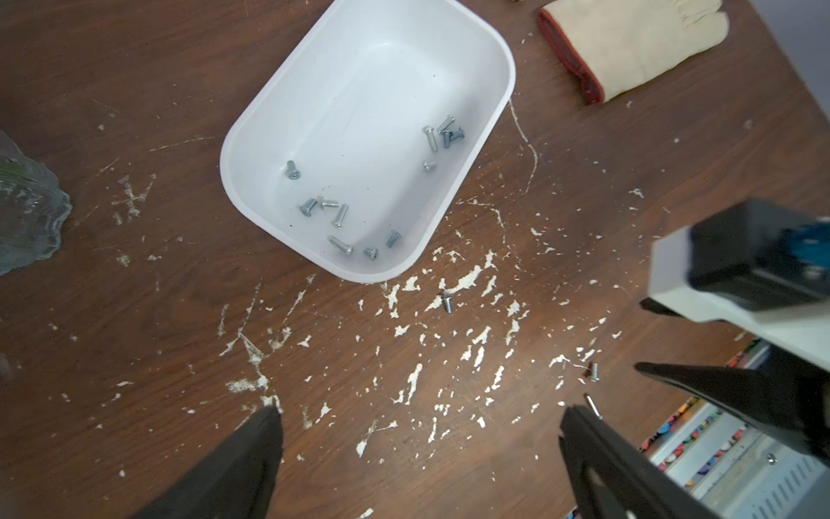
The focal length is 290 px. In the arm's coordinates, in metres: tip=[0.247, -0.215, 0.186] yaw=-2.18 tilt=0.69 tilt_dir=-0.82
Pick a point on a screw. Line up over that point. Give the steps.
Screw: at (338, 244)
Where the gripper would land: (387, 356)
Error right in the image ≈ -0.046 m
Error up in the image ≈ 0.094 m
Image right, in the arm's axes = (cos(yaw), sin(yaw)) = (cos(-2.18), sin(-2.18)) = (-0.572, -0.820)
Image up, in the arm's axes = (-sin(yaw), cos(yaw)) = (0.820, -0.572)
Move = error right · image right + error up · image up = -0.046 · (-0.572, -0.820) + 0.094 · (0.820, -0.572) = (0.103, -0.016) m
Target = tip + move = (0.247, -0.215) + (0.103, -0.016) = (0.350, -0.231) m
Distance to move = √(0.103² + (-0.016)²) = 0.104 m
Already lined up (within 0.02 m)? 0.104 ≥ 0.02, so no
